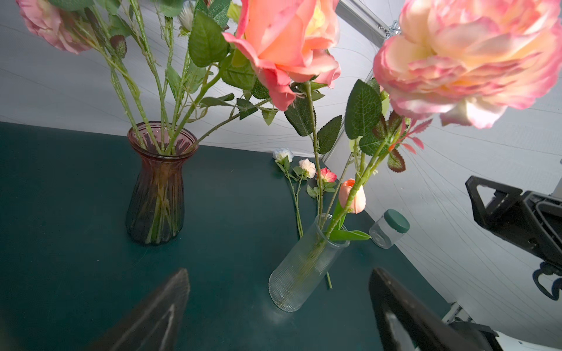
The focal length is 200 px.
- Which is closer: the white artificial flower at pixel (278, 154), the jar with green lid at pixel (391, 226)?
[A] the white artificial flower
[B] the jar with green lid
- B
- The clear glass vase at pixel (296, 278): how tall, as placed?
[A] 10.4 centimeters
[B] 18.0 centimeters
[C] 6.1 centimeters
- B
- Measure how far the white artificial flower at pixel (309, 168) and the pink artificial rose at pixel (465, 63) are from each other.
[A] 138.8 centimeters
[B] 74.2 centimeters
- B
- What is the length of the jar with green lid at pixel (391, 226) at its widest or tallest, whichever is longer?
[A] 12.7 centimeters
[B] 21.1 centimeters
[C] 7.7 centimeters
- A
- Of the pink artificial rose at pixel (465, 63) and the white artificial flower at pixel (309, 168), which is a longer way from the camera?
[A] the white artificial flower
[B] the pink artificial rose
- A
